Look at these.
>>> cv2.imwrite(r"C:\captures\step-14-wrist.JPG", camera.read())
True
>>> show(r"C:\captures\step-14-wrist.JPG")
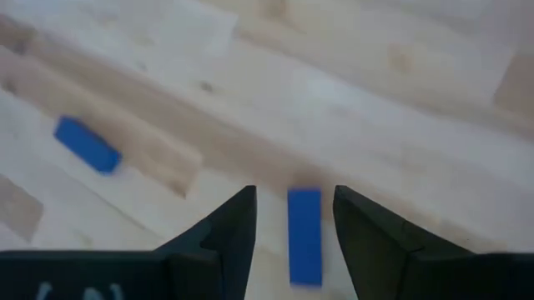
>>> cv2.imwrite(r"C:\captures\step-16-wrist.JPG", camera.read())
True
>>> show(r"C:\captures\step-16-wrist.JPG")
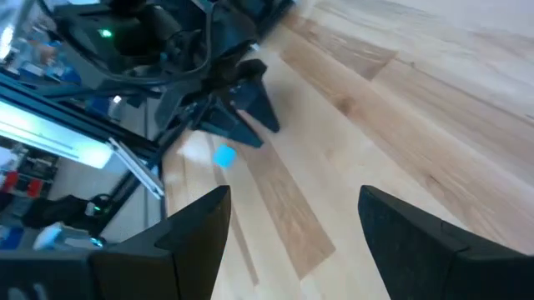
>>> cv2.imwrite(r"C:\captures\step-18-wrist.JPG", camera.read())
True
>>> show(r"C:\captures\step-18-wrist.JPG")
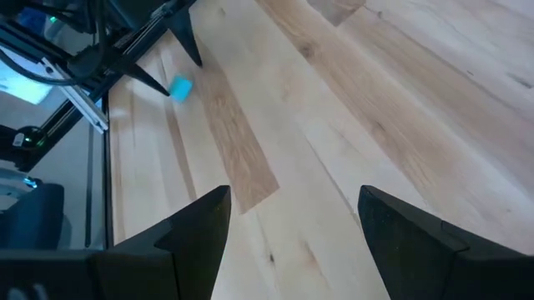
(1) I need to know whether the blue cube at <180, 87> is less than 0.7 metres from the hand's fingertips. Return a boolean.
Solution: true
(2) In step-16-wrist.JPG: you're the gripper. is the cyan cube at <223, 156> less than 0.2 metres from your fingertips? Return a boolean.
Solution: false
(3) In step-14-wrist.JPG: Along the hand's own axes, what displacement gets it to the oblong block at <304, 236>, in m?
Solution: right by 0.015 metres, down by 0.077 metres, forward by 0.077 metres
